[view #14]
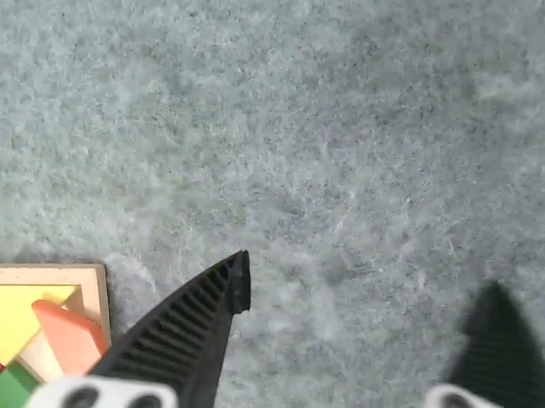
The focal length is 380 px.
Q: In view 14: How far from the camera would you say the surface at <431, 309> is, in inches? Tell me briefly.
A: The depth at the surface at <431, 309> is 8.2 in.
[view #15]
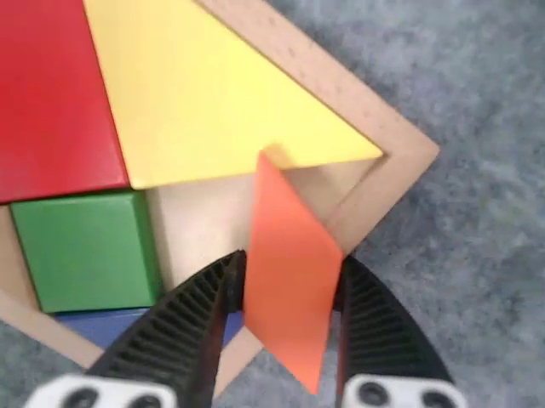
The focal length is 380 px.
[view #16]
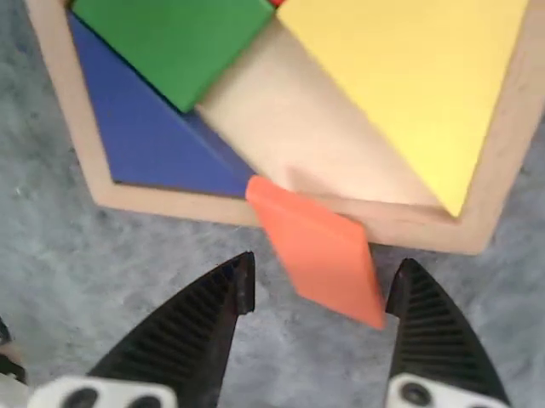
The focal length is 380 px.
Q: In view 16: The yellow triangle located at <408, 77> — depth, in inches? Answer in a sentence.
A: Seen from the camera, the yellow triangle located at <408, 77> lies at a depth of 3.3 in.
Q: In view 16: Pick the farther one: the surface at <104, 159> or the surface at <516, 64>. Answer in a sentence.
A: Comparing the surface at <104, 159> with the surface at <516, 64>, the object at greater depth is the surface at <104, 159>.
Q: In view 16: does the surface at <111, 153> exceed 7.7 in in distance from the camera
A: no
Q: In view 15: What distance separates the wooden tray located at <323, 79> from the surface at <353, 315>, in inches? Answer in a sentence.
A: distance from the wooden tray located at <323, 79> to the surface at <353, 315> is roughly 2.4 in
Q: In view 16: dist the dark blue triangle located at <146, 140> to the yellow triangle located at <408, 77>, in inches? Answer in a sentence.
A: A string stretched from the dark blue triangle located at <146, 140> to the yellow triangle located at <408, 77> would measure 2.8 in.
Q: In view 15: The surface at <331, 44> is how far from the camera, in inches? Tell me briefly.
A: The depth at the surface at <331, 44> is 4.0 in.
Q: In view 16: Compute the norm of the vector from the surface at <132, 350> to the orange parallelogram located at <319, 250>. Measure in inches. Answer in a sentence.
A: The actual distance between the surface at <132, 350> and the orange parallelogram located at <319, 250> is close to 2.1 in.
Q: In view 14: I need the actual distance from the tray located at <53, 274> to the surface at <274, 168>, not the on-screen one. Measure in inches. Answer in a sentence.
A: The distance from the tray located at <53, 274> to the surface at <274, 168> is 5.4 in.
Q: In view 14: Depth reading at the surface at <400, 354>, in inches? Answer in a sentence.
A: The camera sees the surface at <400, 354> at a depth of 8.3 in.
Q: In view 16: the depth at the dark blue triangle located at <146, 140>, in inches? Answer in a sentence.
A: The camera sees the dark blue triangle located at <146, 140> at a depth of 4.3 in.
